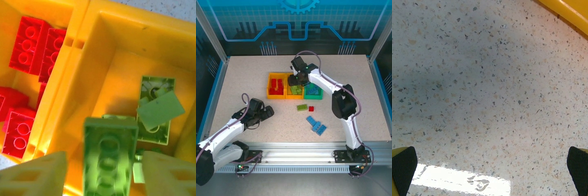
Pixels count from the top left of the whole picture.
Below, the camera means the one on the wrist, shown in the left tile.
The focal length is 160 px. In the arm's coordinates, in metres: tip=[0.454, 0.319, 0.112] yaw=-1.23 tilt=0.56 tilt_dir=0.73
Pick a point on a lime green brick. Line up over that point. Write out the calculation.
Lime green brick: at (109, 155)
Where the gripper would land: (105, 157)
Offset right in the picture ~ 0.002 m
Offset up in the picture ~ 0.002 m
Picture right, in the arm's axes = (cos(yaw), sin(yaw)) = (cos(-1.23), sin(-1.23)) = (0.334, -0.942)
Picture up, in the arm's axes = (-sin(yaw), cos(yaw)) = (0.942, 0.334)
Move = offset right * picture right + offset up * picture up = 0.002 * (0.334, -0.942) + 0.002 * (0.942, 0.334) = (0.003, -0.001) m
Target = tip + move = (0.454, 0.319) + (0.003, -0.001) = (0.457, 0.318) m
Distance to move = sqrt(0.003**2 + (-0.001)**2) = 0.003 m
Lined up to begin with (within 0.02 m)? 0.003 < 0.02, so yes
